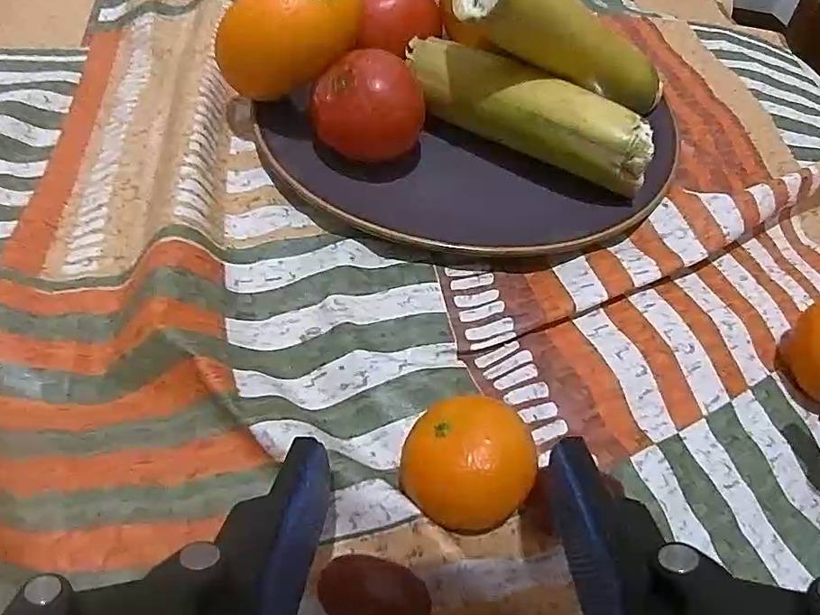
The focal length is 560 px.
The physical width of the loose orange comes out to thirty-four millimetres.
The distance from the camera to the dark round plate is two hundred fourteen millimetres.
From the lens, the dark red fruit is about one hundred seventeen millimetres away.
